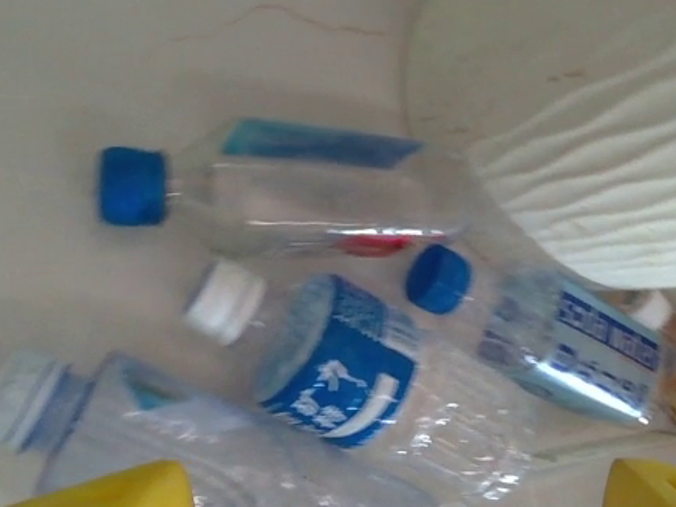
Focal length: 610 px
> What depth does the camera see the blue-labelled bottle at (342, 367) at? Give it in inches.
9.1 inches
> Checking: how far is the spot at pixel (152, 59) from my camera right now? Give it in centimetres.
28.3 centimetres
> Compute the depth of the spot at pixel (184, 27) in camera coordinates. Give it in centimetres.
29.2 centimetres
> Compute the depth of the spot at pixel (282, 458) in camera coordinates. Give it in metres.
0.232 metres
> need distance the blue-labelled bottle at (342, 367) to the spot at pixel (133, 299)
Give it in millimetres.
96 millimetres
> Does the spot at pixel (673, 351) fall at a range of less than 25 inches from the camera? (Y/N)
Y
